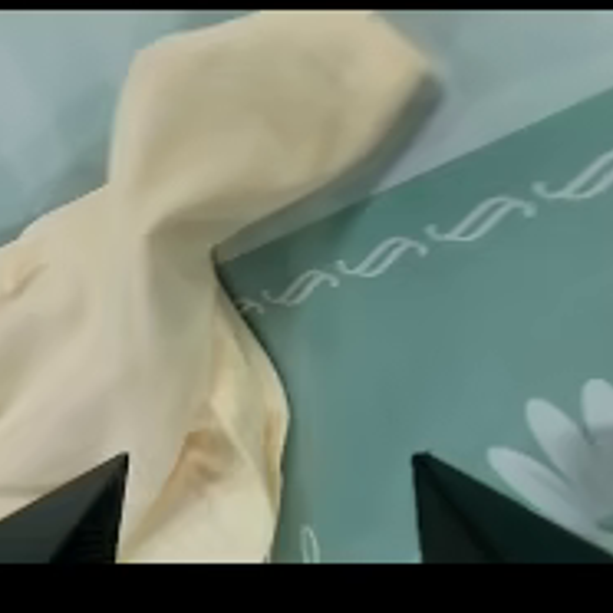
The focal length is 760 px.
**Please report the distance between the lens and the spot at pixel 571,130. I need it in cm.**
21.5 centimetres

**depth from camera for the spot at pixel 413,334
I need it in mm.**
263 millimetres

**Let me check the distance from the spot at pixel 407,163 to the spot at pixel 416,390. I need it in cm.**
8.0 centimetres

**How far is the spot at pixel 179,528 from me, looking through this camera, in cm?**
34.7 centimetres

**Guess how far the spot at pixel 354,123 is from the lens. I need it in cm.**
24.4 centimetres

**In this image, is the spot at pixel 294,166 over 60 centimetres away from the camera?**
no

